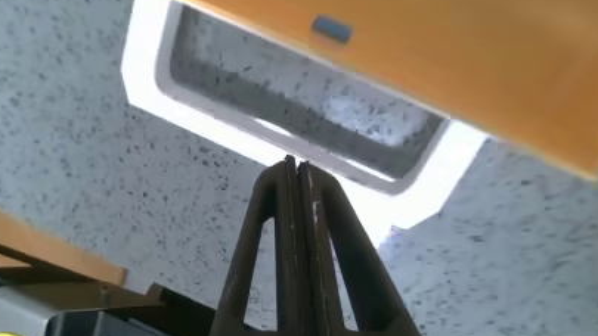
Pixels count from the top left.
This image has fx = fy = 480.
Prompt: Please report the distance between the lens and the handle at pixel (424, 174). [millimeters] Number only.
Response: 196

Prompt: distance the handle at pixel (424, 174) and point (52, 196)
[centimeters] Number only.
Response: 21.2

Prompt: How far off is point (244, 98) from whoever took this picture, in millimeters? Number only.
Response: 233

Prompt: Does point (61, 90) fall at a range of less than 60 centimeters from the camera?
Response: yes

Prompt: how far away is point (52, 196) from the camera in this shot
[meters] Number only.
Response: 0.274

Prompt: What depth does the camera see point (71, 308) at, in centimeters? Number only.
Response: 34.9

